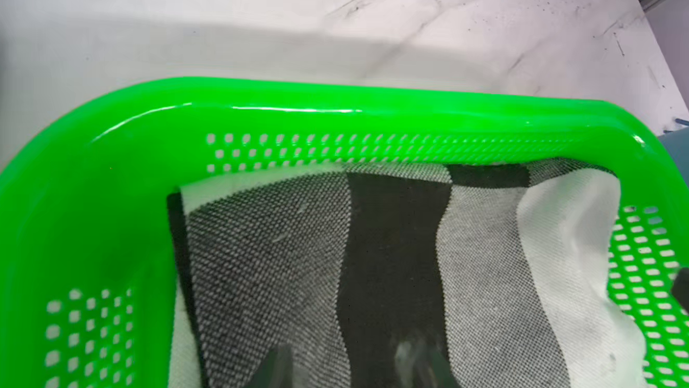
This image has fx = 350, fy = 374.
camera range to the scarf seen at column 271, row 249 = 0.18 meters.
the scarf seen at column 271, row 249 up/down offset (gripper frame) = Down by 0.03 meters.
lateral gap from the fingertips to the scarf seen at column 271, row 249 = Left by 0.05 meters.
